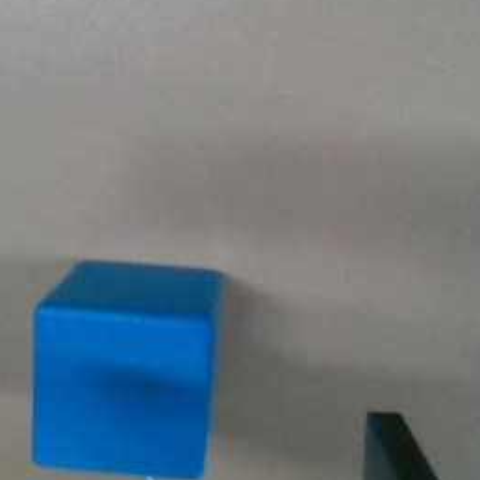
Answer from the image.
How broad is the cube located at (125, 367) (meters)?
~0.051 meters
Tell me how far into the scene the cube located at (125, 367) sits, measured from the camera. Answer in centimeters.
~20.2 centimeters
